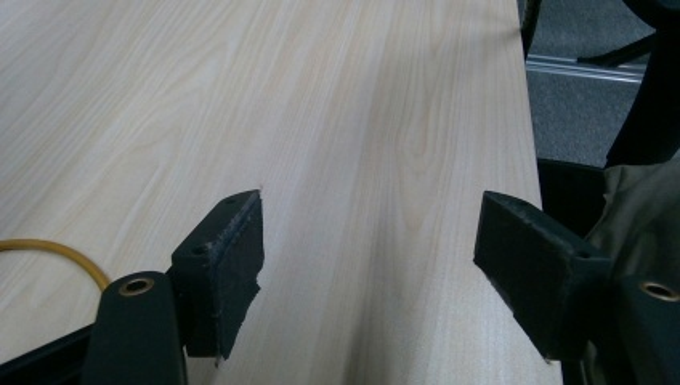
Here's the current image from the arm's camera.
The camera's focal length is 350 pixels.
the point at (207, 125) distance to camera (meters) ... 0.24
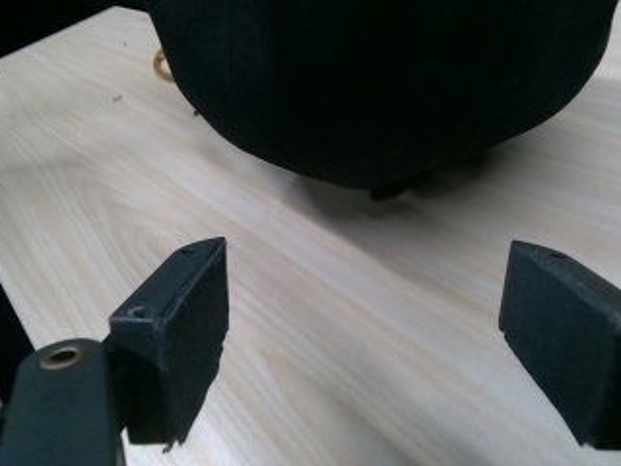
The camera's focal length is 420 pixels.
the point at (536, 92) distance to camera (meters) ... 0.15
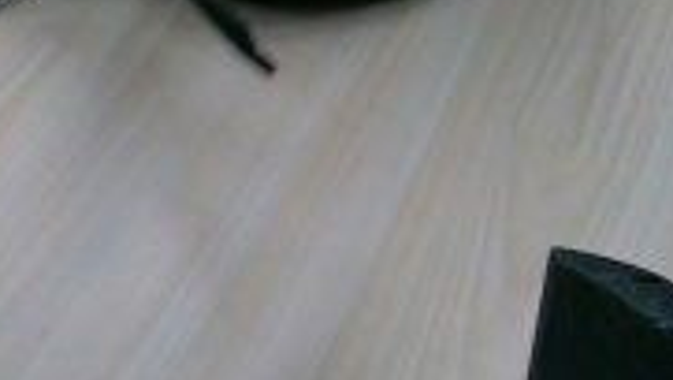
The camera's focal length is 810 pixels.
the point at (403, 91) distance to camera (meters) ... 0.26
